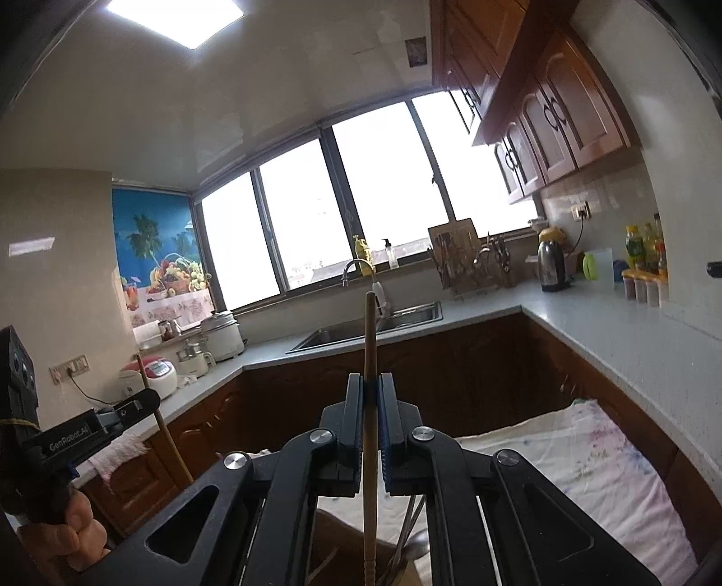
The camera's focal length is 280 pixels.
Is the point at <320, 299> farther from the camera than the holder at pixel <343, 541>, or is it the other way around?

The point at <320, 299>.

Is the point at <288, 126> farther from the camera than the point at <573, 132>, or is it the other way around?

The point at <288, 126>.

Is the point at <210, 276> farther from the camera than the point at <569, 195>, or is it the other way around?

The point at <210, 276>.

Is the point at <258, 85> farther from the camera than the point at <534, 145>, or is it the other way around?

The point at <258, 85>.

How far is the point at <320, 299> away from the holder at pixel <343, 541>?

1752 millimetres.

